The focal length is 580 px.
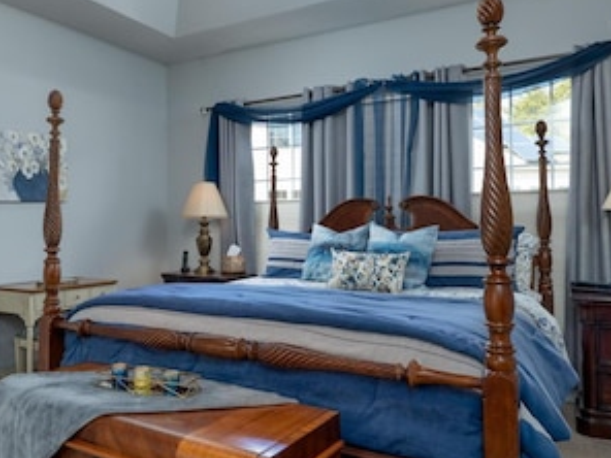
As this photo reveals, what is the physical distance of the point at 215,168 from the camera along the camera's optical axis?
5.04 metres

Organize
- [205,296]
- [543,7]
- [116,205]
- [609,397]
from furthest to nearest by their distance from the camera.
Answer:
[116,205] → [543,7] → [609,397] → [205,296]

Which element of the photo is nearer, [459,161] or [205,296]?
[205,296]

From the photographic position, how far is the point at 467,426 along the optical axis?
5.86 feet

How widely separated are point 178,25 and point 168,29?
0.36 feet

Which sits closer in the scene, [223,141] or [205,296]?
[205,296]

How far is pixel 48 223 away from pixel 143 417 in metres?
1.39

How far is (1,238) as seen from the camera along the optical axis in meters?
3.83

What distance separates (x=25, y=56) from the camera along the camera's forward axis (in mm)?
4000

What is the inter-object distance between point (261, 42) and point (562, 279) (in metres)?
2.96

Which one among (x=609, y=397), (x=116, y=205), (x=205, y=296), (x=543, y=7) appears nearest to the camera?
(x=205, y=296)

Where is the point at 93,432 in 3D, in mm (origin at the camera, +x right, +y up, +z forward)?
(-653, -622, 1699)

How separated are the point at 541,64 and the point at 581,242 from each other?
1.20 meters

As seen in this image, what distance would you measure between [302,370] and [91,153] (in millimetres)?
3248

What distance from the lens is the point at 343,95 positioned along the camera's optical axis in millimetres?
4475

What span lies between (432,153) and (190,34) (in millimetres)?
2124

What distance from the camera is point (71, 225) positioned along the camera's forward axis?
438 cm

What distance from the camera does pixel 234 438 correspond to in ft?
5.07

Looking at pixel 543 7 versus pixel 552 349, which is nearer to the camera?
pixel 552 349

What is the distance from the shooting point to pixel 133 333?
95.4 inches

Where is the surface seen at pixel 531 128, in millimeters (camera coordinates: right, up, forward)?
(1500, 679, 4110)

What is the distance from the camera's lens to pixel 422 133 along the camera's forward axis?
4.21m

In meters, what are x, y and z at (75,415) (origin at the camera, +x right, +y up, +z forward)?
(-0.72, -0.58, 1.73)
